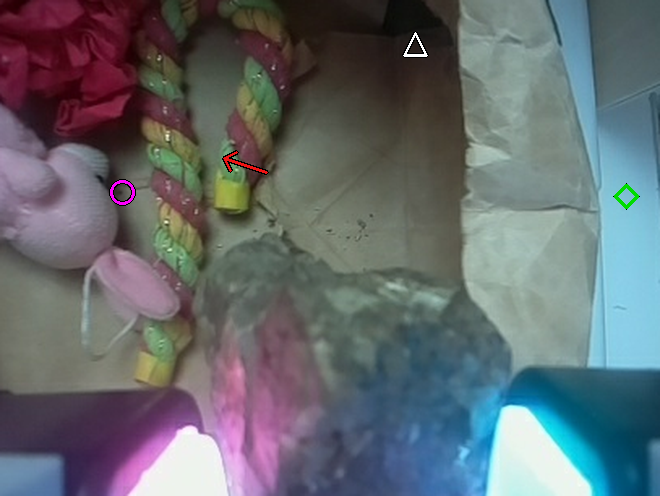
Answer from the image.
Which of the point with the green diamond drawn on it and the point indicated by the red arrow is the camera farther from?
point with the green diamond drawn on it

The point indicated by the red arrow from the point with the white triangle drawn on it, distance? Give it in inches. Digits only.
3.4

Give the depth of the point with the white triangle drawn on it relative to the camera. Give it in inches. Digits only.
8.0

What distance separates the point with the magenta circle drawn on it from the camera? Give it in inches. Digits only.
7.8

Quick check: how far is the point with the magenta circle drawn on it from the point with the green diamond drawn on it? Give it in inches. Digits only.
8.7

